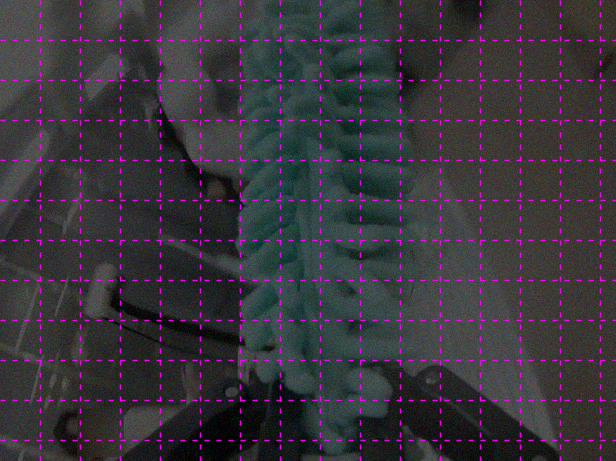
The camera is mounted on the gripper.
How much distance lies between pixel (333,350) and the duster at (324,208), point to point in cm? approximately 4.3 cm
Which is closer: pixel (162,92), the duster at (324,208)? the duster at (324,208)
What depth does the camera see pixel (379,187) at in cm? approximately 11.5 cm
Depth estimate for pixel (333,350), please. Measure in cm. approximately 10.0 cm
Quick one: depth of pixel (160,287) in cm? approximately 354.1 cm
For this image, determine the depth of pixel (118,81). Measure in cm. approximately 375.9 cm
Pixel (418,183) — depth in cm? approximately 100.5 cm
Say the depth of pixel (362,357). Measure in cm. approximately 9.8 cm
